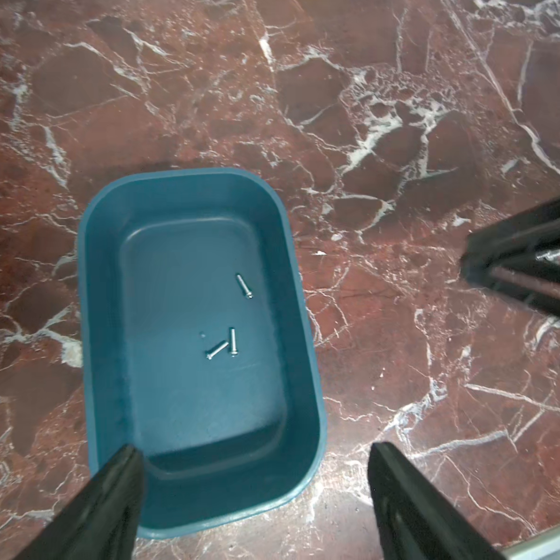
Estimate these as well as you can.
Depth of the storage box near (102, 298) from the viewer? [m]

About 0.251 m.

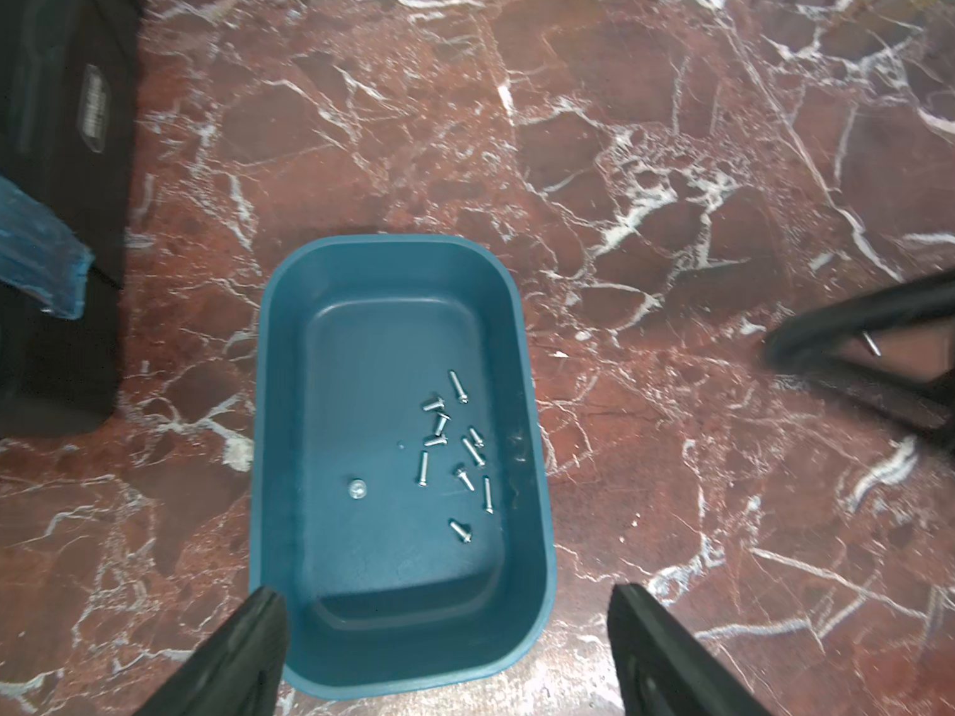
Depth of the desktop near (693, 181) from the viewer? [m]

About 0.412 m.

